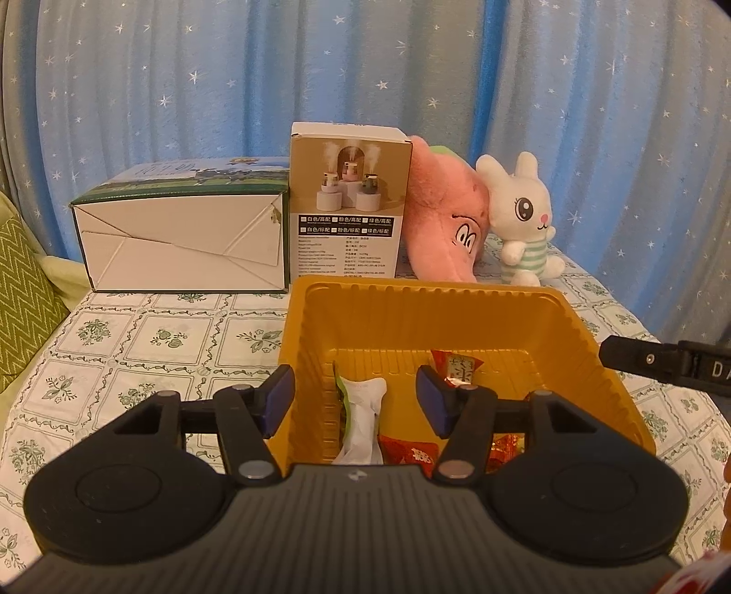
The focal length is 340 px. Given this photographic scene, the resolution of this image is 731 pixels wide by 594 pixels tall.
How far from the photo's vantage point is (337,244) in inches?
15.95

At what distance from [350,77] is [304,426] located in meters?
0.608

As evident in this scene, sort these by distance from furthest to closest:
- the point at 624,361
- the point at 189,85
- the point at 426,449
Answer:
the point at 189,85
the point at 426,449
the point at 624,361

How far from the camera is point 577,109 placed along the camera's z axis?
53.6 centimetres

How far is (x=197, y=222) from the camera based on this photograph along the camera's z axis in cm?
34.3

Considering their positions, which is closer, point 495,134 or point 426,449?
point 426,449

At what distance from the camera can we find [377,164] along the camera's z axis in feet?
1.176

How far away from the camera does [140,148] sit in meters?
0.652

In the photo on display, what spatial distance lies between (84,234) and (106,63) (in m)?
0.622

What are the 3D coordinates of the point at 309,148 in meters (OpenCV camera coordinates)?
(-0.050, -0.150, 0.341)

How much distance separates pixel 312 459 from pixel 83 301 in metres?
0.368

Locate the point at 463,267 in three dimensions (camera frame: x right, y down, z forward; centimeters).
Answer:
(12.5, -2.6, 38.8)

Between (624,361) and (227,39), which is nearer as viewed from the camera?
(624,361)

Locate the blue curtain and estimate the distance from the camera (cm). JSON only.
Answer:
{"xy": [183, 92], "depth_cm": 56.7}

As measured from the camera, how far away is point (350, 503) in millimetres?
51

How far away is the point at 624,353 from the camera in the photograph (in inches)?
5.54

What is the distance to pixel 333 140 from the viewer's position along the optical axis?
33.9 centimetres

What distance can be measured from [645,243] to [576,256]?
203 mm
